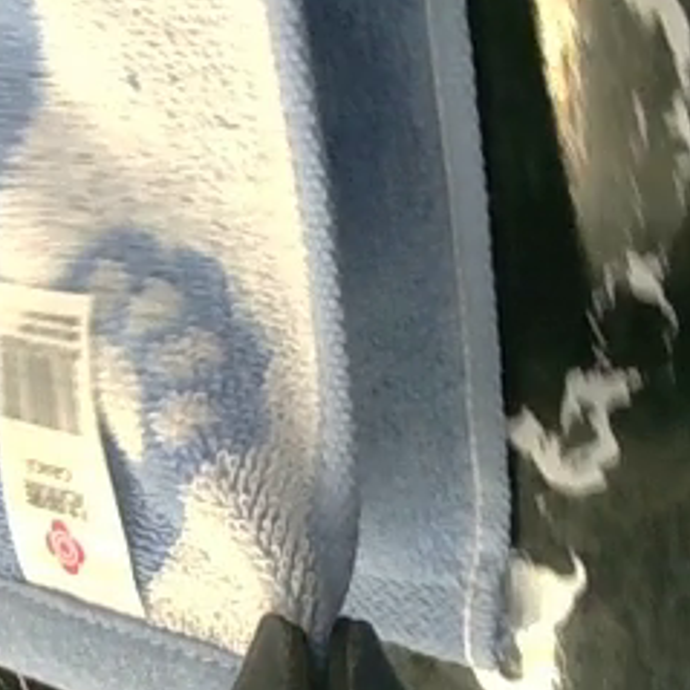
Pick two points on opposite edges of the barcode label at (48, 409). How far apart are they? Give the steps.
Actual span ≈ 5.4 cm
Edge pixels: (28, 286), (81, 599)
Apparent span = √((81 − 28)² + (599 − 286)²) = 317 px
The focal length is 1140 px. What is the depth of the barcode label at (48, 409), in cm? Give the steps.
Distance = focal length × actual span / apparent span = 1140 × 5.4 / 317 = 19.4 cm
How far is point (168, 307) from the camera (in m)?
0.167
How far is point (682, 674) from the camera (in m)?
0.179
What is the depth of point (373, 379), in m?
0.175
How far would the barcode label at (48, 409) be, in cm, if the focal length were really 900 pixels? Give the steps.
Distance = focal length × actual span / apparent span = 900 × 5.4 / 317 = 15.3 cm
